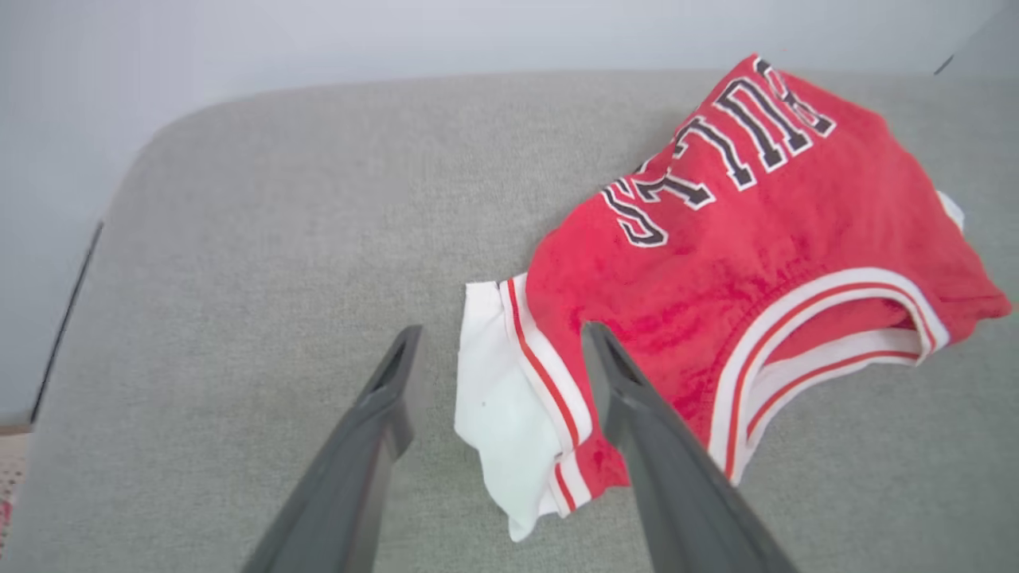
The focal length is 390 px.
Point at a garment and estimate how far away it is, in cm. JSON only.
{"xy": [769, 261], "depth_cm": 20.4}
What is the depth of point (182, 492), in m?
0.193
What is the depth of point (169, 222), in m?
0.269
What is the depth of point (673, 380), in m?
0.189
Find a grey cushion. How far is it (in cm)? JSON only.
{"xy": [316, 208], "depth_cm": 26.8}
